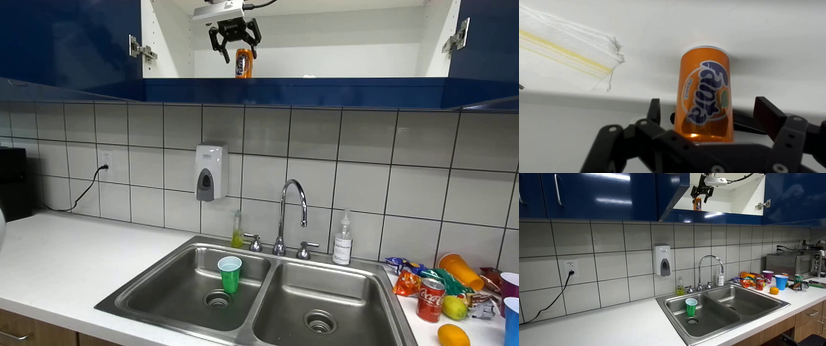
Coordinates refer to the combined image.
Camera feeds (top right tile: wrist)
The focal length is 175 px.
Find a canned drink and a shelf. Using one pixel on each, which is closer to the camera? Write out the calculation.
Canned drink: pixel (707, 91), depth ≈ 16.7 cm
Shelf: pixel (653, 67), depth ≈ 23.8 cm
Depths: 16.7 < 23.8
Closer: canned drink
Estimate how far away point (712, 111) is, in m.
0.160
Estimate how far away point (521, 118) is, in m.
0.428
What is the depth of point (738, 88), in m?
0.270
